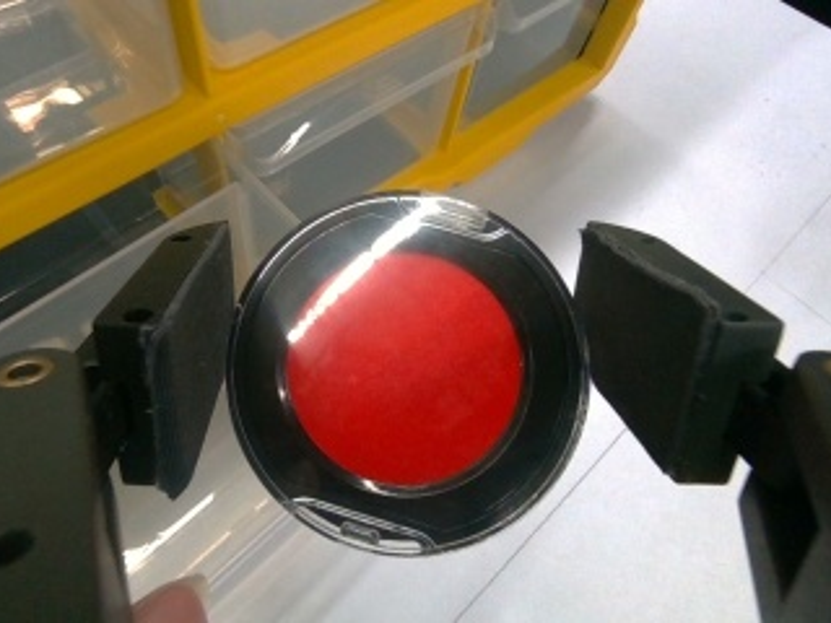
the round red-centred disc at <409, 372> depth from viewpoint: 85 mm
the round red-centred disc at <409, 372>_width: 35 mm
